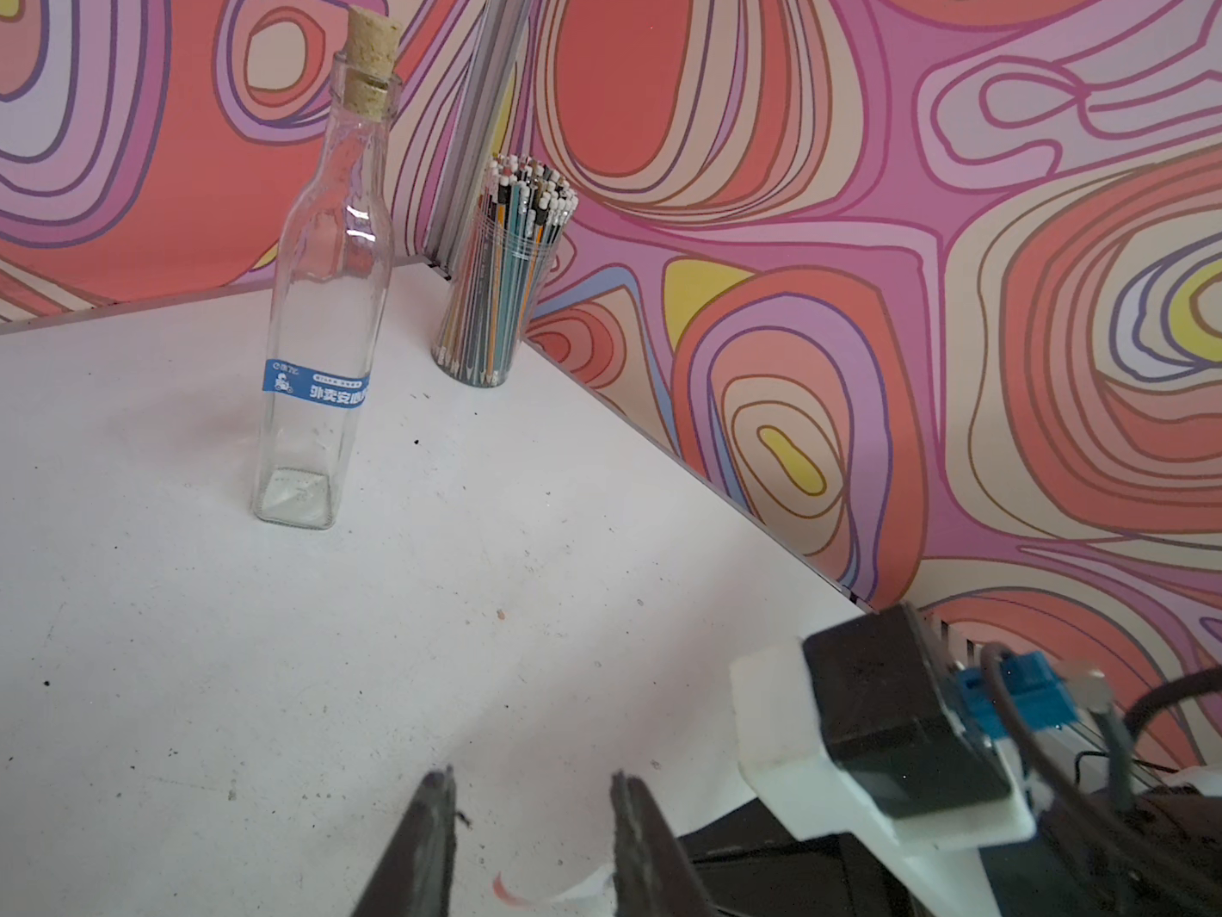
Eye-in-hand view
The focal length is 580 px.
Would you mind estimating how wide the pencil cup @ (508,256) is (cm)? Leave out the unit.
Answer: 7.6
What length does the pencil cup @ (508,256) have (cm)? Leave out the unit.
Answer: 15.2
Range to the cork @ (376,33) (cm)? Leave out the unit.
Answer: 23.9
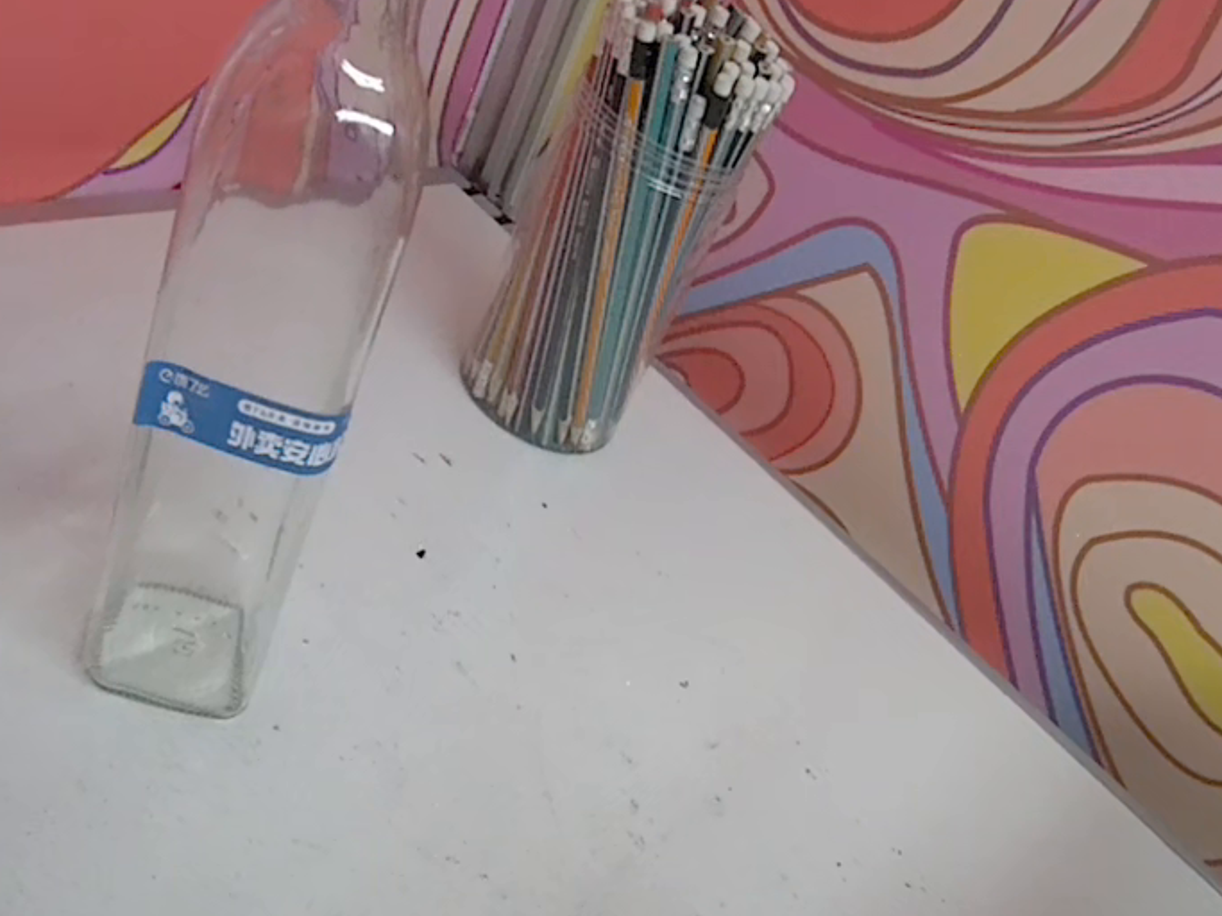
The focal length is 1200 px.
Range to the blue label @ (186,403) (cm)? Leave out the unit.
Answer: 31.6
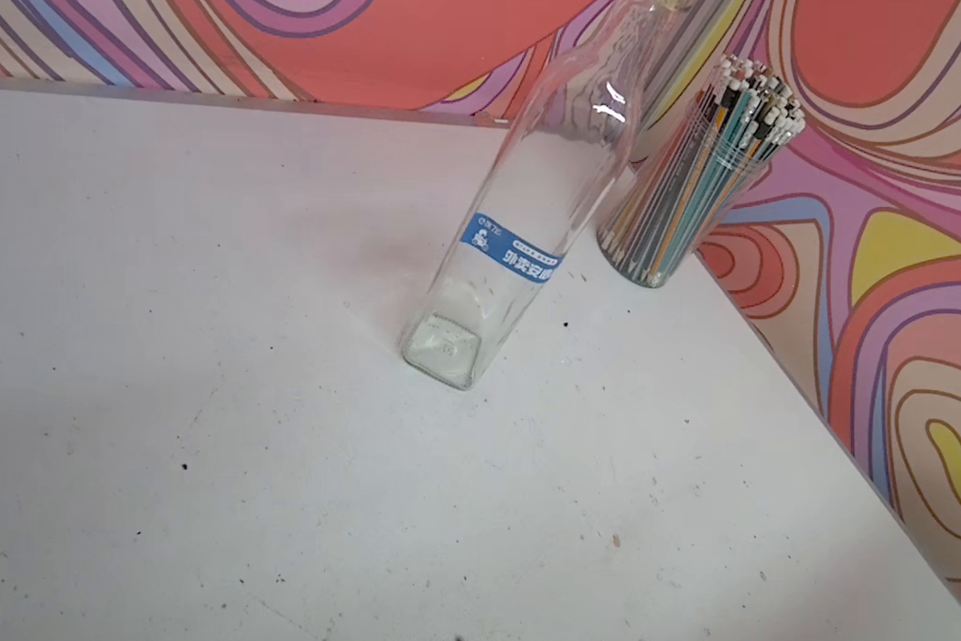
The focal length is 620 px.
Range to the blue label @ (490,237) (cm)? Leave out the unit.
Answer: 31.6
